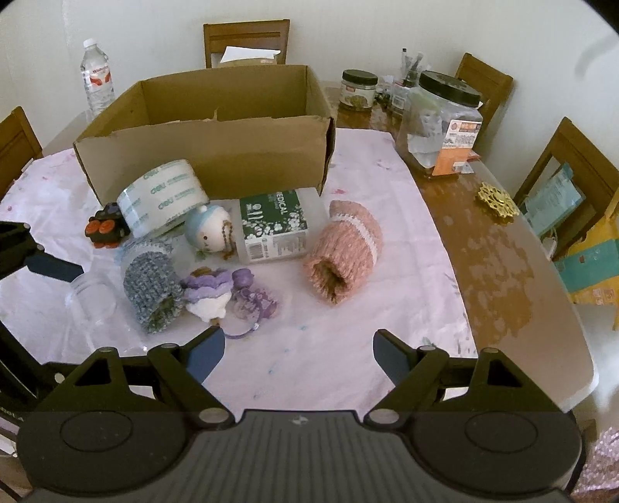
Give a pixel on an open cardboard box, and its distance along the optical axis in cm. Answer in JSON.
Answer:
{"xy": [217, 155], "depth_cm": 27.0}

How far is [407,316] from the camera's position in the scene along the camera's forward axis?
24.1cm

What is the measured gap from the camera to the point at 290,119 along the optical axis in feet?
0.808

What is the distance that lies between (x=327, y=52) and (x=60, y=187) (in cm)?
124.9

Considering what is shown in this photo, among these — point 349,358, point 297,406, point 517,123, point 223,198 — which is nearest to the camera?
point 297,406

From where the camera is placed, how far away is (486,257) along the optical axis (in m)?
0.293

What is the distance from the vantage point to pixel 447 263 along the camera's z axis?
11.04 inches

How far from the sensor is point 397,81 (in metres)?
0.470

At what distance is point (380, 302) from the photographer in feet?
0.816

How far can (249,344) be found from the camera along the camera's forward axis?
0.220 meters

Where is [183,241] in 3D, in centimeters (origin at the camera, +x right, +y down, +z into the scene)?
(-12.3, -2.6, 28.2)

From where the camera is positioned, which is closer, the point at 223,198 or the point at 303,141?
the point at 303,141

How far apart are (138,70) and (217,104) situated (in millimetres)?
1137

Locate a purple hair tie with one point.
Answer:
(252,306)

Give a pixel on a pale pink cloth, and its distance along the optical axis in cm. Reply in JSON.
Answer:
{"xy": [348, 348], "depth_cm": 22.1}

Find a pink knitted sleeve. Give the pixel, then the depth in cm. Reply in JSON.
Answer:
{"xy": [344, 252], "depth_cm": 21.3}

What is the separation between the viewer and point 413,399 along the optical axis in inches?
2.44

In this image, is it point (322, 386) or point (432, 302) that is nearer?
point (322, 386)

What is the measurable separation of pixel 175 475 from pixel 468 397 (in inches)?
2.54

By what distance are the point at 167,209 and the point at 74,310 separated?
11.2 cm

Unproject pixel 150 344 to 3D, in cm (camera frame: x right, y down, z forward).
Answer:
(-12.6, 6.6, 21.1)
